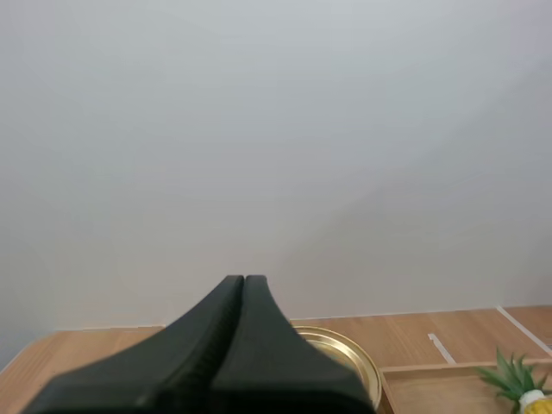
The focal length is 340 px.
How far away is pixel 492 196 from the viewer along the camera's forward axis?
555 millimetres

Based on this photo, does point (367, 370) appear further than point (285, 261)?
No

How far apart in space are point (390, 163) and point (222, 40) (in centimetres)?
30.5

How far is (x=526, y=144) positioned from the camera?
531 mm

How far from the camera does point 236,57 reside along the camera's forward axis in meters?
0.460

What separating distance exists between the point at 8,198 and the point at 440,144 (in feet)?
2.178

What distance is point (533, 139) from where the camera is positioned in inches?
20.85

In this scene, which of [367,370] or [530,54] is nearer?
[367,370]

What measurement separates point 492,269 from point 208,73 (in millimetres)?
584

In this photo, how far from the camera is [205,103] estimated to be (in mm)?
477

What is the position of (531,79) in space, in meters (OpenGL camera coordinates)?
(0.377, 0.184, -0.500)

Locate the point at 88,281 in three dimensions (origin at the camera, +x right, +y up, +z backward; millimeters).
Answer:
(-317, -132, -552)

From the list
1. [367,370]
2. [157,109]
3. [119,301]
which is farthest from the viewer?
[119,301]

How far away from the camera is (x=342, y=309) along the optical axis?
1.980 ft

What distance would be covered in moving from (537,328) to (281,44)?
2.054 ft

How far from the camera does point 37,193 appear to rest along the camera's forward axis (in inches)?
19.78

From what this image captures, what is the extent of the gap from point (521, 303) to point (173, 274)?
0.640m

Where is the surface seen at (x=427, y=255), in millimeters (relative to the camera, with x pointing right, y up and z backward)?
(256, -93, -582)

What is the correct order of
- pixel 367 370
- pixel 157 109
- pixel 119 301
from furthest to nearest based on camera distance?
pixel 119 301 > pixel 157 109 > pixel 367 370

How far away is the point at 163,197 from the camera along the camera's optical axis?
1.697 feet

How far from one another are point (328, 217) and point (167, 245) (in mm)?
263

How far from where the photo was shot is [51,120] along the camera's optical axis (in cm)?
47.1

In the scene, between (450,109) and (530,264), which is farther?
(530,264)
